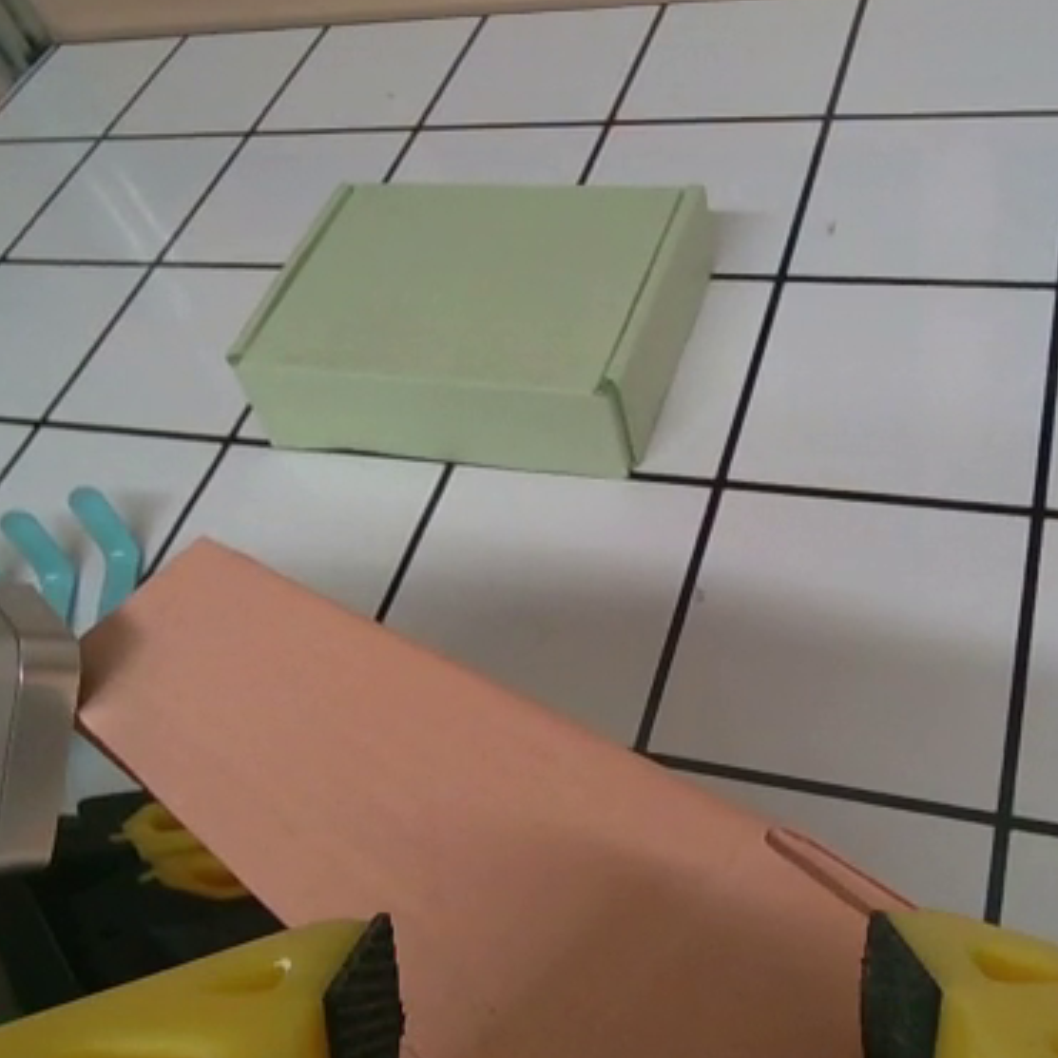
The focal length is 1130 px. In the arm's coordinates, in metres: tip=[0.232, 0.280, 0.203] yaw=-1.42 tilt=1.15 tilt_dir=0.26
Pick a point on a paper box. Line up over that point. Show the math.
Paper box: at (634, 953)
Spot straight below the gripper: (677, 1040)
Error right in the image ≈ -0.005 m
Error up in the image ≈ 0.009 m
Image right, in the arm's axes = (cos(yaw), sin(yaw)) = (cos(-1.42), sin(-1.42)) = (0.150, -0.989)
Image up, in the arm's axes = (-sin(yaw), cos(yaw)) = (0.989, 0.150)
Move = error right × image right + error up × image up = -0.005 × (0.150, -0.989) + 0.009 × (0.989, 0.150) = (0.008, 0.006) m
Goal = tip + move = (0.232, 0.280) + (0.008, 0.006) = (0.240, 0.286) m
Distance to move = √(0.008² + 0.006²) = 0.010 m
Already lined up (within 0.02 m)? 0.010 < 0.02, so yes
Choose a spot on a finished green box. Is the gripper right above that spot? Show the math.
Finished green box: at (500, 326)
Spot straight below the gripper: (677, 1040)
Error right in the image ≈ -0.074 m
Error up in the image ≈ 0.269 m
Image right, in the arm's axes = (cos(yaw), sin(yaw)) = (cos(-1.42), sin(-1.42)) = (0.150, -0.989)
Image up, in the arm's axes = (-sin(yaw), cos(yaw)) = (0.989, 0.150)
Move = error right × image right + error up × image up = -0.074 × (0.150, -0.989) + 0.269 × (0.989, 0.150) = (0.255, 0.114) m
Goal = tip + move = (0.232, 0.280) + (0.255, 0.114) = (0.487, 0.394) m
Distance to move = √(0.255² + 0.114²) = 0.279 m
Lined up (within 0.02 m)? 0.279 ≥ 0.02, so no
